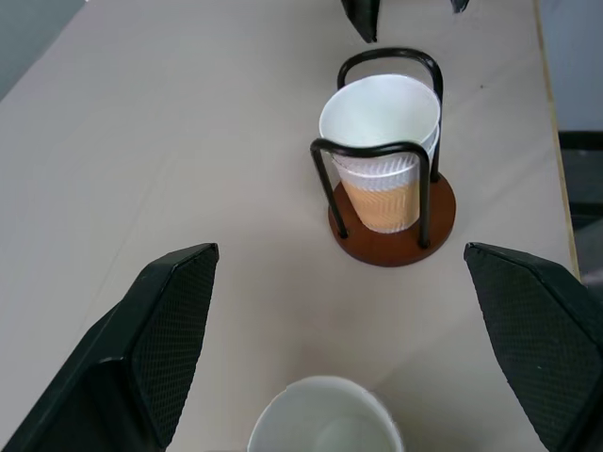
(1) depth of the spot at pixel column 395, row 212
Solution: 25.9 centimetres.
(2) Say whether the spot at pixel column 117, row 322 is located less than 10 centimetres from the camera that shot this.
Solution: Yes.
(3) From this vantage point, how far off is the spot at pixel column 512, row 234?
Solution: 27.7 centimetres.
